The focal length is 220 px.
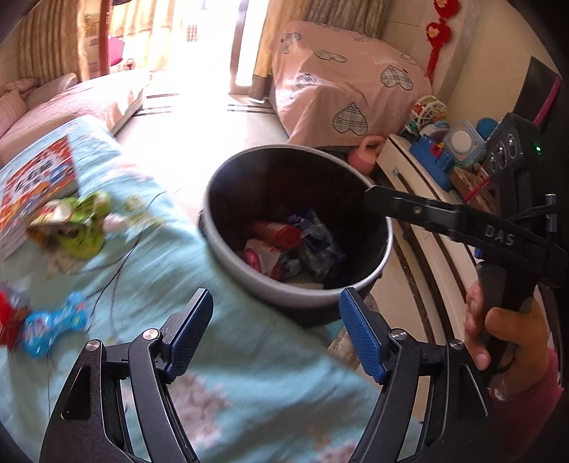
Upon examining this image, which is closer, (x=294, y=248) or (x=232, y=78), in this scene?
(x=294, y=248)

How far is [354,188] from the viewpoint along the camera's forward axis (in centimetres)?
26.9

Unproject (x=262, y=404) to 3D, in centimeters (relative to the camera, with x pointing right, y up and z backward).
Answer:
(-0.8, -11.7, -11.8)

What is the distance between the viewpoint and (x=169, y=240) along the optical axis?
183 millimetres

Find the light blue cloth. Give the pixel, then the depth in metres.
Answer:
(171,256), 0.174 metres

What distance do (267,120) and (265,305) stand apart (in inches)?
64.09

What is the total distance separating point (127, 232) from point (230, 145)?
116.3 centimetres

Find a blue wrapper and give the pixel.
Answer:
(53, 327)

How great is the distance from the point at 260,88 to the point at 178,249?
1.94m

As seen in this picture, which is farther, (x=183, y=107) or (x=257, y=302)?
(x=183, y=107)

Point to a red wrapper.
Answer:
(9, 317)

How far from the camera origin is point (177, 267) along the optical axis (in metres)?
0.17

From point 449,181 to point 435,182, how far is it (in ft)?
0.24

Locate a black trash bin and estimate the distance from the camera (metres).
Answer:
[227, 263], 0.170 metres

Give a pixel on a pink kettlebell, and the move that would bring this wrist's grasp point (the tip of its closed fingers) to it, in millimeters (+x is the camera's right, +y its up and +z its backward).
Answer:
[366,156], offset (539, 485, -1018)

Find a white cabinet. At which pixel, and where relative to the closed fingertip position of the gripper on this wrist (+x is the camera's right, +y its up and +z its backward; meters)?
(401,167), offset (0.654, 0.376, -0.820)

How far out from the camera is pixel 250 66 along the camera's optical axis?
1614 millimetres

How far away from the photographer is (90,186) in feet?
0.68

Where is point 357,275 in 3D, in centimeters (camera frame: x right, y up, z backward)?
(9.3, -4.6, -23.0)

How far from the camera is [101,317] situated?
0.440 feet

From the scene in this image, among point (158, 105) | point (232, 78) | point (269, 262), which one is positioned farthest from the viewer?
point (232, 78)

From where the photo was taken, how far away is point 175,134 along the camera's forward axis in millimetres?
1208

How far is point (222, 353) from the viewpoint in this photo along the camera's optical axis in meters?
0.14
